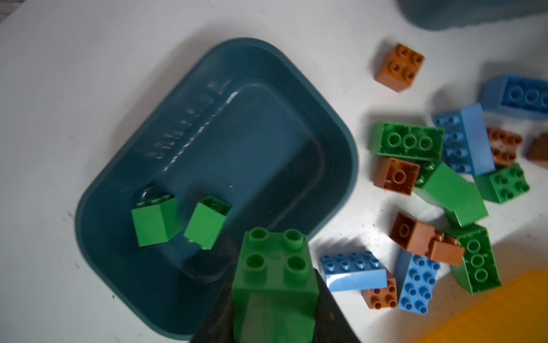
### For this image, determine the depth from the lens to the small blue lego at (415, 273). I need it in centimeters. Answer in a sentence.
From where the picture was taken, the small blue lego at (415, 273) is about 20.8cm away.

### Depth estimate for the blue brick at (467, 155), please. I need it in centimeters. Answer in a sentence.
The distance from the camera to the blue brick at (467, 155) is 19.2cm.

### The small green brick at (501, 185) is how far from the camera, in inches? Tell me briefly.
The small green brick at (501, 185) sits 7.9in from the camera.

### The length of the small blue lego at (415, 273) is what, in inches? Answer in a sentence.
The maximum extent of the small blue lego at (415, 273) is roughly 2.4in.

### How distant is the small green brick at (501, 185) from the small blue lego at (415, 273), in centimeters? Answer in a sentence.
The small blue lego at (415, 273) and the small green brick at (501, 185) are 12.3cm apart.

